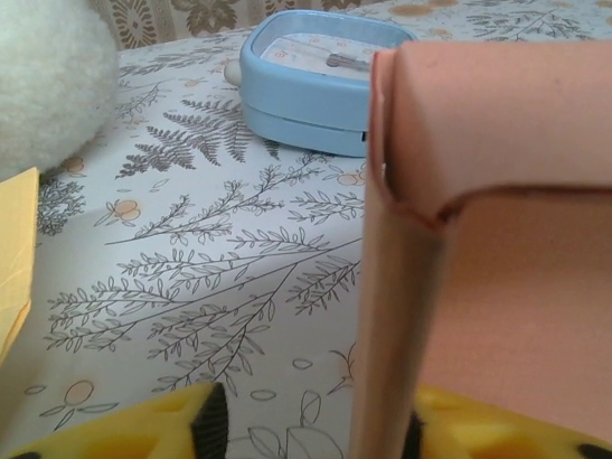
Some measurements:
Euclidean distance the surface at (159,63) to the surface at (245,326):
11 in
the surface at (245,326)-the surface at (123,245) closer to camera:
The surface at (245,326)
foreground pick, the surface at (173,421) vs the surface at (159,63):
The surface at (173,421)
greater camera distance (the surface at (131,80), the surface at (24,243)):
The surface at (131,80)
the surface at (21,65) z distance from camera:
7 in
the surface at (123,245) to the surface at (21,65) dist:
3 in
